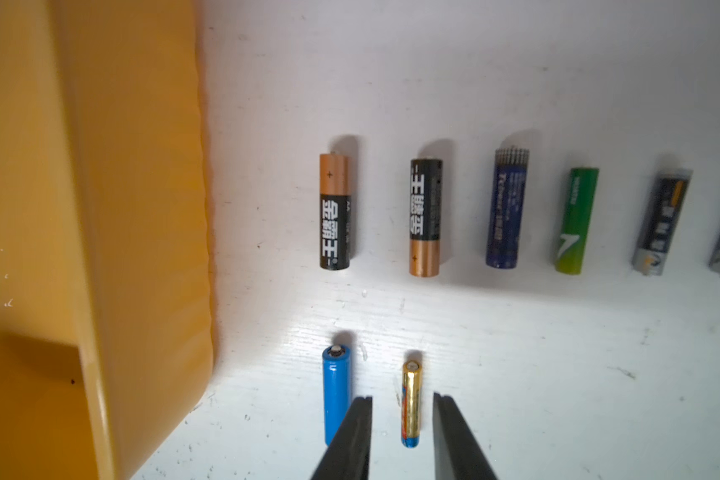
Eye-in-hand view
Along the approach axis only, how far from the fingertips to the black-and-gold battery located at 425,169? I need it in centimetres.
5.4 cm
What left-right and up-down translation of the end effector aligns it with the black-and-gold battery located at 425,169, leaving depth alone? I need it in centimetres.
right by 1.0 cm / up by 6.4 cm
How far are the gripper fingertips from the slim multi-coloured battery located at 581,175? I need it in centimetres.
11.0 cm
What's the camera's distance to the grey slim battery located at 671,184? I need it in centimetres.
11.3 cm
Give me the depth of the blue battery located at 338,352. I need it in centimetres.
14.0 cm
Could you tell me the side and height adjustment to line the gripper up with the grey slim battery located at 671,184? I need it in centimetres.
right by 10.9 cm / up by 5.9 cm
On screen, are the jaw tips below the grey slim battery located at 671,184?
yes
